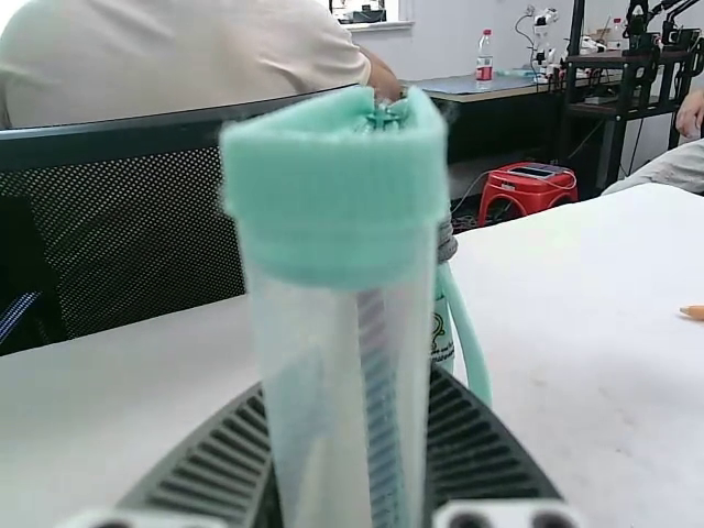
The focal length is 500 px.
i need the depth for the spot at (405,33)
A: 99.0cm
B: 236.7cm
C: 64.1cm
D: 153.1cm
B: 236.7cm
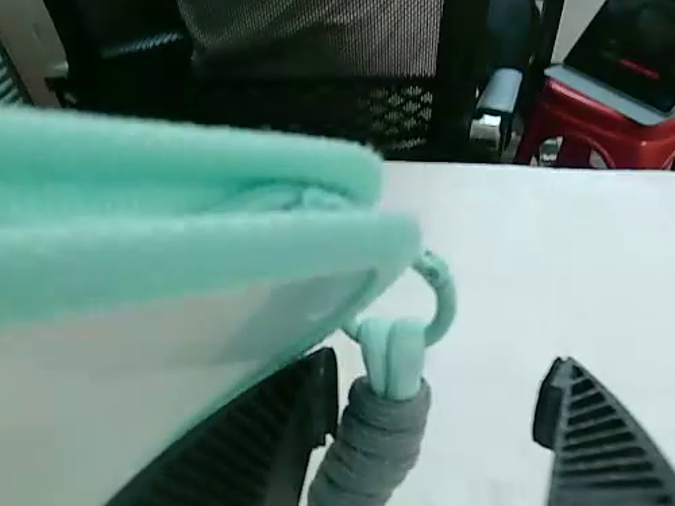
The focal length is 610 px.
i need the depth for the spot at (477,352)
A: 29.2cm
B: 15.5cm
A: 29.2cm
